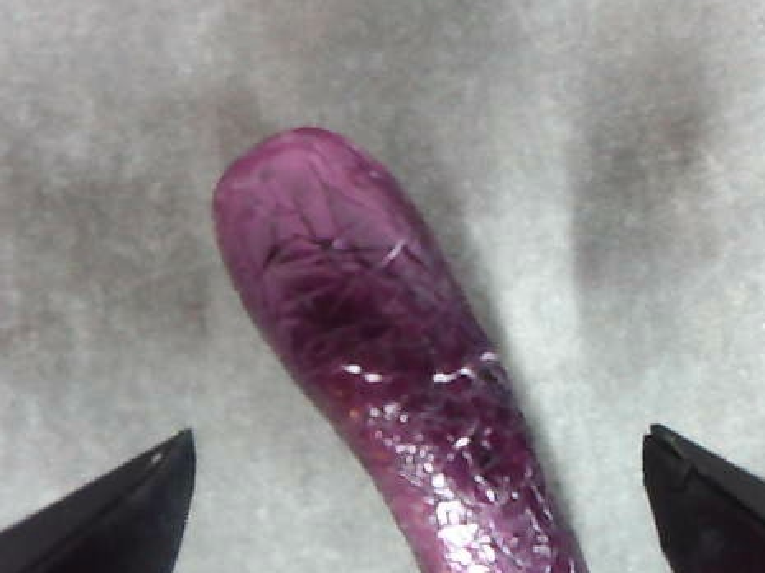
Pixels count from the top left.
The forward distance from the fingertips along the approach axis to the purple vegetable at 400,402 is 1 centimeter.
